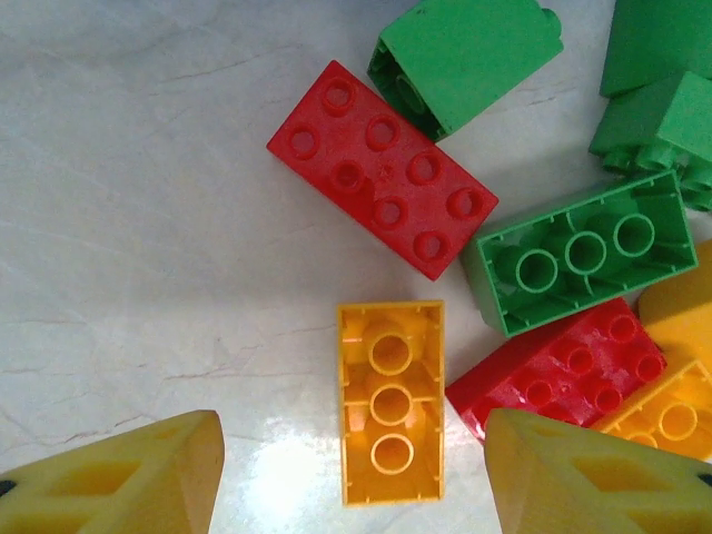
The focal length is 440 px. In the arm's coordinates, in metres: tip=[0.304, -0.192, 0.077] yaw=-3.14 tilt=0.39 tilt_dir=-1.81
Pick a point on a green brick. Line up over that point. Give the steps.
Green brick: at (542, 267)
Spot straight below the gripper: (338, 370)
Error right in the image ≈ 0.062 m
Error up in the image ≈ 0.032 m
Image right, in the arm's axes = (cos(yaw), sin(yaw)) = (cos(-3.14), sin(-3.14)) = (-1.000, -0.002)
Image up, in the arm's axes = (-sin(yaw), cos(yaw)) = (0.002, -1.000)
Move = error right · image right + error up · image up = 0.062 · (-1.000, -0.002) + 0.032 · (0.002, -1.000) = (-0.062, -0.032) m
New position = tip + move = (0.304, -0.192) + (-0.062, -0.032) = (0.242, -0.224) m
Distance to move = √((-0.062)² + (-0.032)²) = 0.070 m
Already lined up (within 0.02 m)? 0.070 ≥ 0.02, so no
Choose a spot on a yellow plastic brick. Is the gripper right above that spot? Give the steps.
Yellow plastic brick: at (389, 339)
Spot straight below the gripper: (338, 370)
Error right in the image ≈ 0.016 m
Error up in the image ≈ 0.010 m
Image right, in the arm's axes = (cos(yaw), sin(yaw)) = (cos(-3.14), sin(-3.14)) = (-1.000, -0.002)
Image up, in the arm's axes = (-sin(yaw), cos(yaw)) = (0.002, -1.000)
Move = error right · image right + error up · image up = 0.016 · (-1.000, -0.002) + 0.010 · (0.002, -1.000) = (-0.016, -0.010) m
New position = tip + move = (0.304, -0.192) + (-0.016, -0.010) = (0.288, -0.202) m
Distance to move = √((-0.016)² + (-0.010)²) = 0.019 m
Lined up (within 0.02 m)? 0.019 < 0.02, so yes
